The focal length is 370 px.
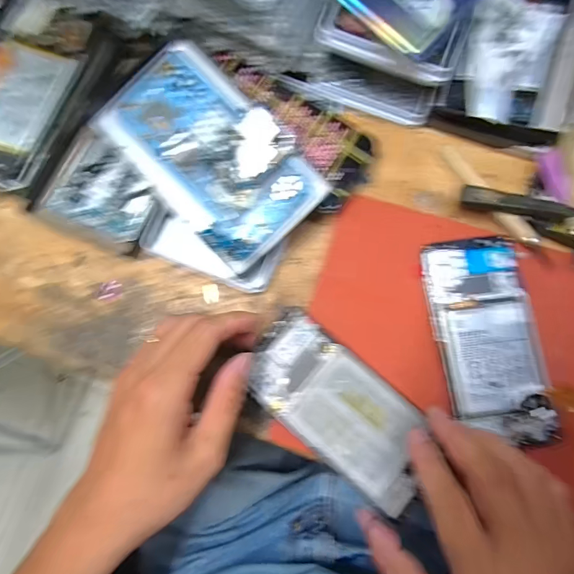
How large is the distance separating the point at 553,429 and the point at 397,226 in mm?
181

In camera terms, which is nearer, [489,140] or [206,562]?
[489,140]

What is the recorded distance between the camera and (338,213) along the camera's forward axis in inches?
11.89

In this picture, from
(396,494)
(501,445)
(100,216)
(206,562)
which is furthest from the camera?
(206,562)

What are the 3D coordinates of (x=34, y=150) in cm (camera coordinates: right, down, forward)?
(-19.9, -10.8, 29.2)

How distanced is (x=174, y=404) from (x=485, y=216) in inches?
10.72

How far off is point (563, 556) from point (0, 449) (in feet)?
4.429

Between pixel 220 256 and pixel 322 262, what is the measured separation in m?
0.082

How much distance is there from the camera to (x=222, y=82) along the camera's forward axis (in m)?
0.288

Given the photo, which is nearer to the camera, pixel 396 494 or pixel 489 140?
pixel 396 494

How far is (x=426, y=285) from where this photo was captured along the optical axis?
285 mm

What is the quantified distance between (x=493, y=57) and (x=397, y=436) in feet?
0.948

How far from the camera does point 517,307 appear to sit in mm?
279

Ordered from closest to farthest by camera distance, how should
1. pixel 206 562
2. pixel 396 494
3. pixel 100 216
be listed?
pixel 396 494 → pixel 100 216 → pixel 206 562

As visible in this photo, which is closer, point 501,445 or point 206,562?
point 501,445

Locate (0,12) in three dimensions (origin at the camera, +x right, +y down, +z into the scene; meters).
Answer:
(-0.240, -0.230, 0.310)

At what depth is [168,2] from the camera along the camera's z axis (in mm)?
281

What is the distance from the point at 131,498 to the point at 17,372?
1054 mm

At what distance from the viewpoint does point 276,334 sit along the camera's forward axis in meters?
0.280

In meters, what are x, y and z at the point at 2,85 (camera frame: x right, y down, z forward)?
(-0.228, -0.161, 0.297)

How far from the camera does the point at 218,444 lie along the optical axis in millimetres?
220

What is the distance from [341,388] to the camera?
0.890 ft

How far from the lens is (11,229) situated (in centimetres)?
30.6
